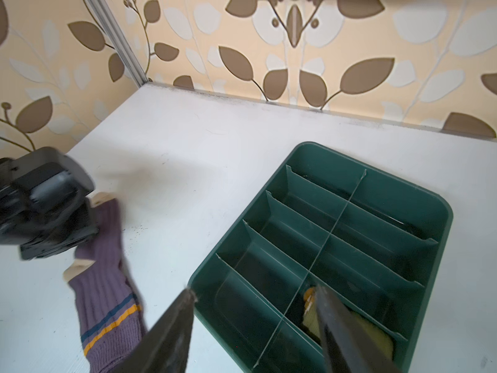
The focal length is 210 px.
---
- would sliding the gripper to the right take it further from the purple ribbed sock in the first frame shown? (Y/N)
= Y
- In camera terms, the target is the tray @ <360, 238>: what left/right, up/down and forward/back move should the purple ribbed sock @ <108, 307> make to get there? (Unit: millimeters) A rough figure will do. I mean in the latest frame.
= right 415 / up 98 / forward 21
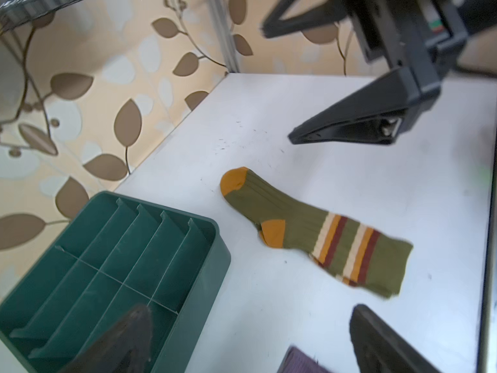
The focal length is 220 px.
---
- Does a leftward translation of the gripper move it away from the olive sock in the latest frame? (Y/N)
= Y
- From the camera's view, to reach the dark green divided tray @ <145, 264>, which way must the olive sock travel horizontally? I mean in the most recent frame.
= left
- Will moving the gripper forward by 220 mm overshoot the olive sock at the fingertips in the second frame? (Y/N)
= Y
